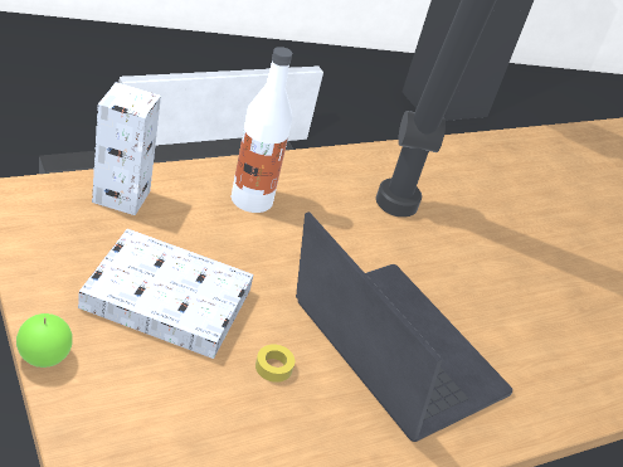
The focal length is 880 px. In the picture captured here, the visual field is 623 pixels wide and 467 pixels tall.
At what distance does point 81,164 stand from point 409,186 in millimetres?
1225

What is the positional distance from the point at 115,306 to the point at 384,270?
1.517 feet

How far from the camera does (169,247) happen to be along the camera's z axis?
139.0 cm

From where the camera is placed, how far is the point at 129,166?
1.423 metres

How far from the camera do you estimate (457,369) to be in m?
1.355

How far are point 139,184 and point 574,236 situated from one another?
0.832 m

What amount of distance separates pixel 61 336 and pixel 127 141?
0.355m

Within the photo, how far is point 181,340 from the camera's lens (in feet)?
4.204

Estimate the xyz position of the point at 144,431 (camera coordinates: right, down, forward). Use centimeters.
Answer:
(-22.1, 26.1, 116.9)

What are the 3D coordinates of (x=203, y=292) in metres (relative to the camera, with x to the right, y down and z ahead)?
(-0.163, 0.089, 1.331)

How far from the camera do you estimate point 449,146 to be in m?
1.850

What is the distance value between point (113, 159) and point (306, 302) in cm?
38.6

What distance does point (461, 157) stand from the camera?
5.992 ft

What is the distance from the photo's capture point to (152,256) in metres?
1.367

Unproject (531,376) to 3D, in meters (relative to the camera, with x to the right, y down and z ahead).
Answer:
(0.346, 0.226, 1.393)

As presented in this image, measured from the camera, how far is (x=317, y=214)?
5.211 feet

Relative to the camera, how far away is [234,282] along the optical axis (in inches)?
53.58
